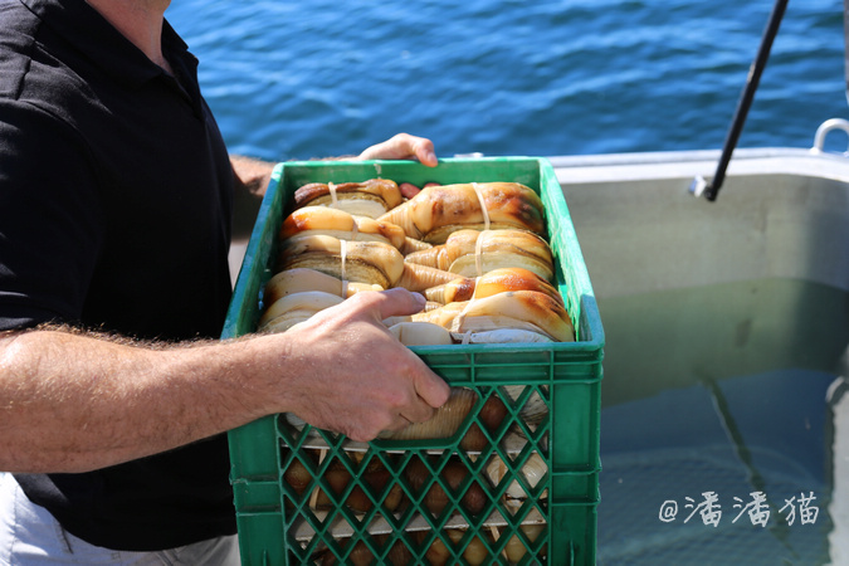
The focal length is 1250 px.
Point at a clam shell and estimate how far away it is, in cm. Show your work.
Pixel: (439, 419)
Endpoints: (382, 438), (477, 398)
Size in pixels = √((477 − 382)² + (438 − 398)²) = 103 px
Physical size ≈ 9.0 cm
Depth = focal length × physical size / size in pixels = 1250 × 9.0 / 103 = 109.2 cm
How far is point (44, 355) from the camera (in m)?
1.04
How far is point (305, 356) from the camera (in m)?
1.06
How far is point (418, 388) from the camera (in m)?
1.06
